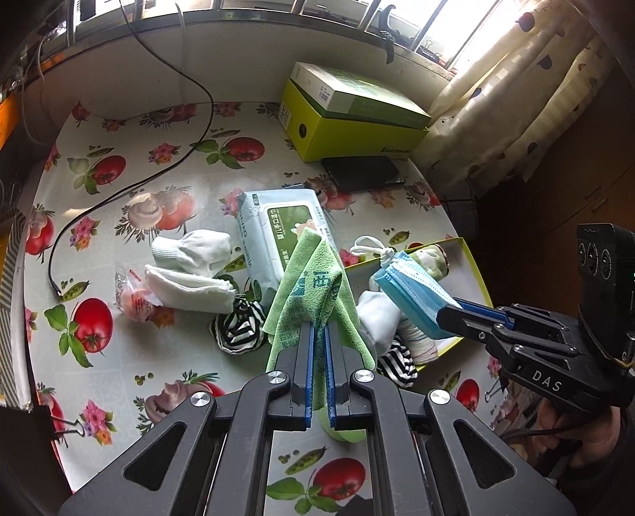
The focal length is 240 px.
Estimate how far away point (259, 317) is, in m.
0.23
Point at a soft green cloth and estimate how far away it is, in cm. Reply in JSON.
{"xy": [314, 291], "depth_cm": 12.0}
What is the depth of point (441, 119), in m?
0.45
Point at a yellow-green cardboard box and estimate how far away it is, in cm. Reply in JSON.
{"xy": [316, 137], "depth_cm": 34.9}
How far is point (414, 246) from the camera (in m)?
0.39
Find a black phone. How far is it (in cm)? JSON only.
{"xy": [367, 172], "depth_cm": 42.1}
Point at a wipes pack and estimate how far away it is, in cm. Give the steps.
Location: (272, 217)
Endpoints: (244, 254), (327, 224)
Apparent size = sqrt((327 - 244)^2 + (254 - 224)^2) = 88 px
Actual size ≈ 9.9 cm
Distance = focal length * actual size / apparent size = 240 * 9.9 / 88 = 27.0 cm
